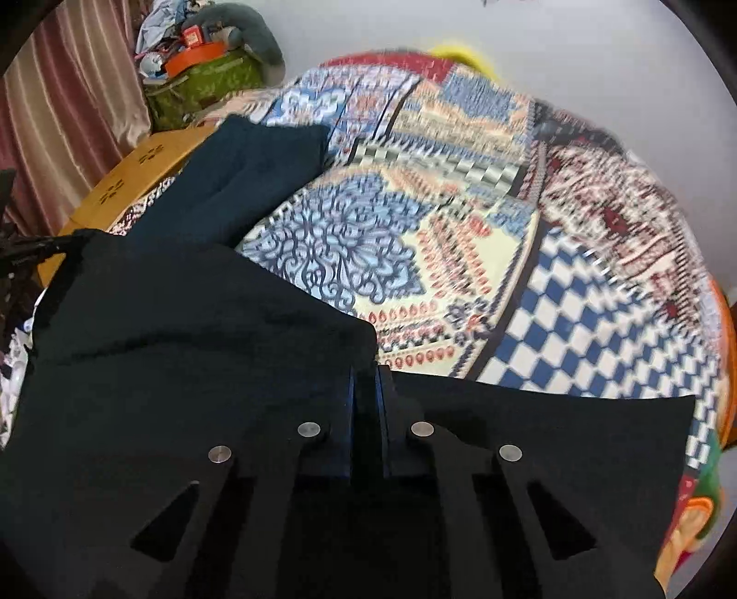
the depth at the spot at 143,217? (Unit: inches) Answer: 10.6 in
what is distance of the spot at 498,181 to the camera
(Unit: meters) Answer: 0.225 m
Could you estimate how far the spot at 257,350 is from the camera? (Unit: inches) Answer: 5.1 in
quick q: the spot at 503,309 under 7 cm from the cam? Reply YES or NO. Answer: NO
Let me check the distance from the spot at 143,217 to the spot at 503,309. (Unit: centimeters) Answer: 39.0 cm
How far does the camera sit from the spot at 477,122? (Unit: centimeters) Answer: 28.6 cm
